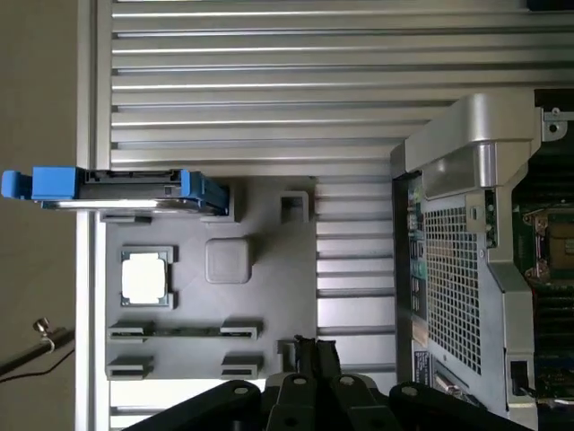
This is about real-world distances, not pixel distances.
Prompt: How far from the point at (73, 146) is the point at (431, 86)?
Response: approximately 126.4 cm

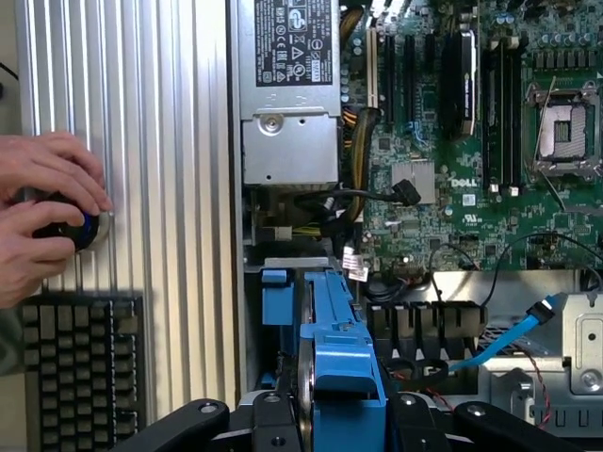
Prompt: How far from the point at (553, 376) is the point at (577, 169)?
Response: approximately 21.0 cm

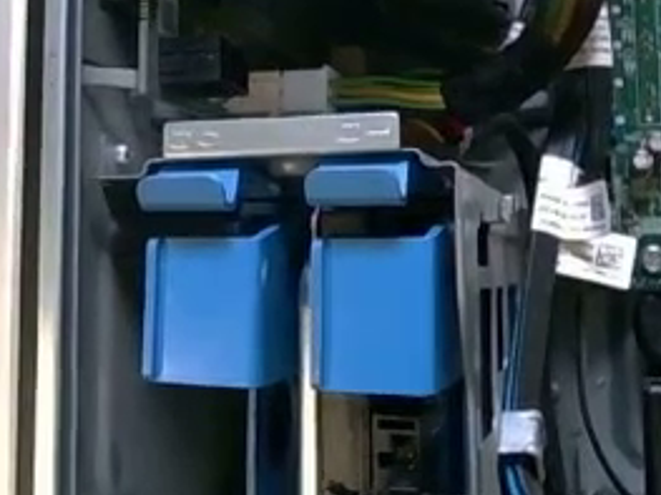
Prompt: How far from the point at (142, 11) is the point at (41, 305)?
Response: approximately 6.4 cm

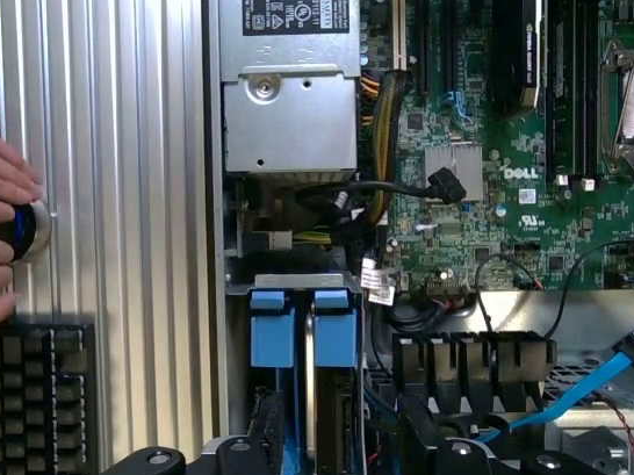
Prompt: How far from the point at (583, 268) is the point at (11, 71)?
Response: approximately 50.7 cm

